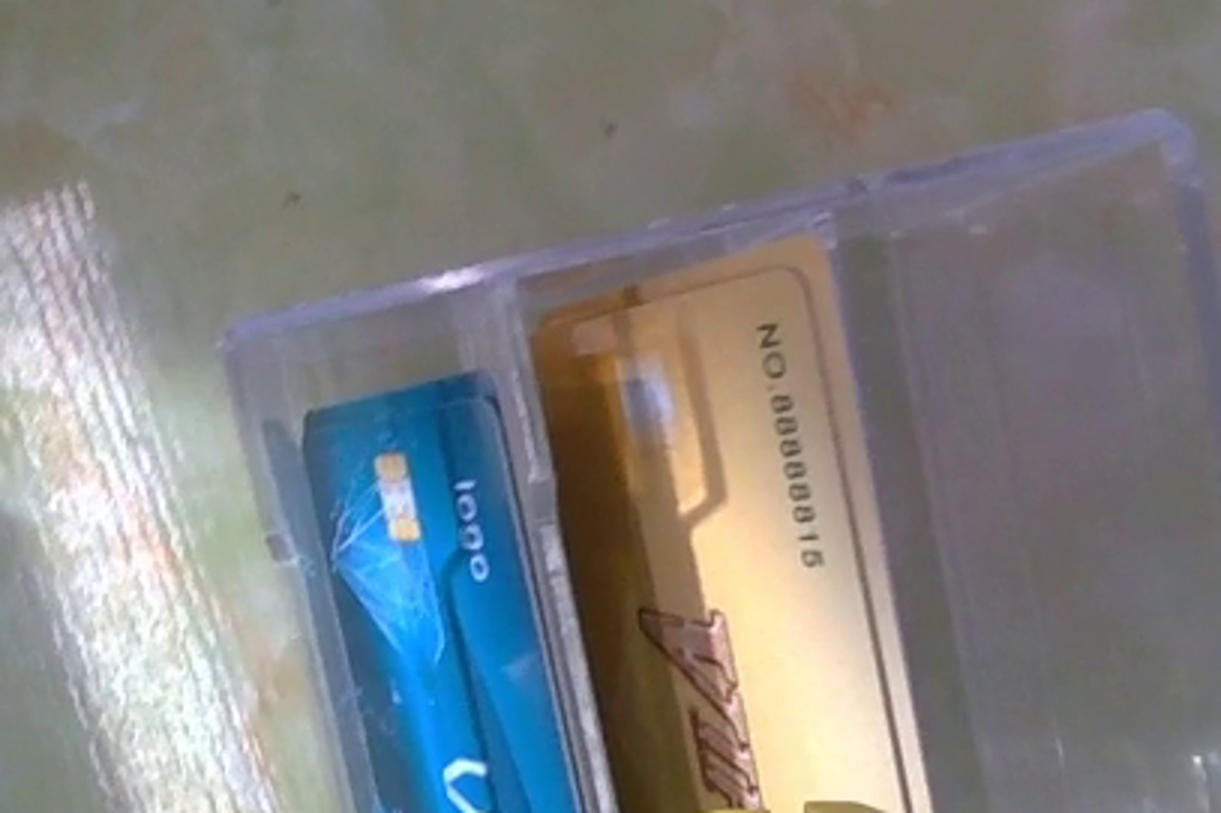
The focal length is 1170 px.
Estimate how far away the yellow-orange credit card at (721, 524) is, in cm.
12.7
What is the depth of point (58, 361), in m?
0.173
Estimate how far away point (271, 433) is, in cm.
17.3
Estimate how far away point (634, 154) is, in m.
0.169
